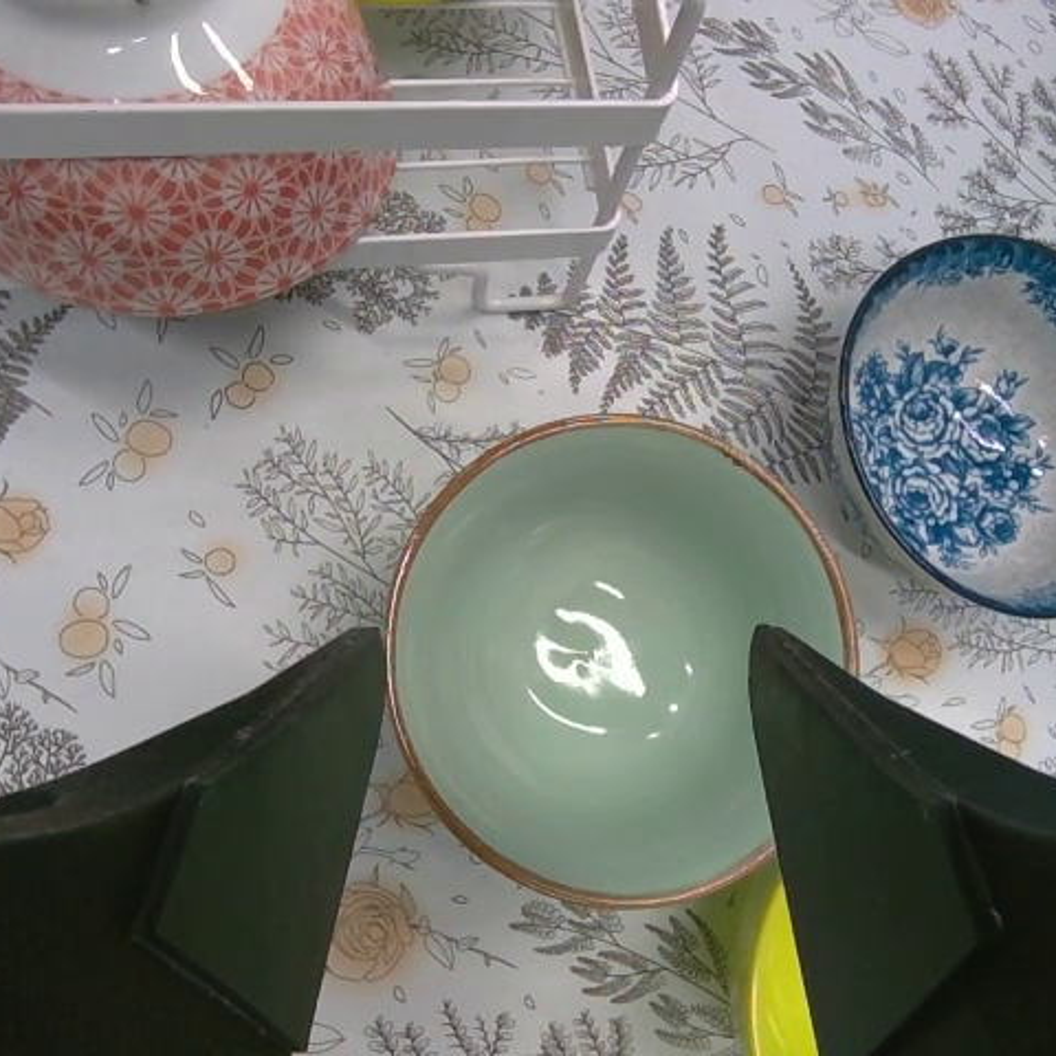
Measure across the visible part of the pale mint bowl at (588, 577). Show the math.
Physical size ~ 11.7 cm
Opposite edges: (511, 873), (707, 438)
Size in the image = sqrt((707 - 511)**2 + (873 - 438)**2) = 477 px
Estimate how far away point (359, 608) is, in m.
0.260
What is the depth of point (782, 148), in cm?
32.3
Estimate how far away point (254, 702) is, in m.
0.105
